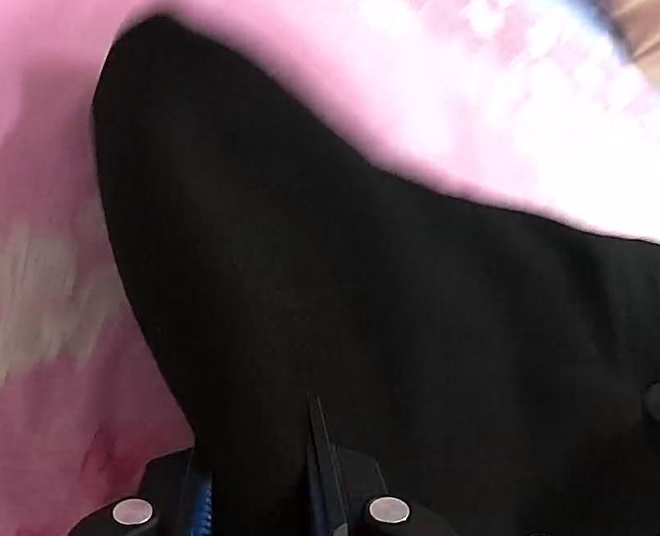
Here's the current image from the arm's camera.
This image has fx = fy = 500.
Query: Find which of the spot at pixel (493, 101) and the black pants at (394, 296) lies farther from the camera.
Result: The spot at pixel (493, 101)
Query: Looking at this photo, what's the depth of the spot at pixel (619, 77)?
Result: ~61.4 centimetres
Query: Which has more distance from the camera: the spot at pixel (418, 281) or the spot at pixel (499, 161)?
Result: The spot at pixel (499, 161)
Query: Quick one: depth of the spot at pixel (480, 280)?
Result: ~24.8 centimetres
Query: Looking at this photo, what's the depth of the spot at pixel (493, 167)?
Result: ~37.5 centimetres
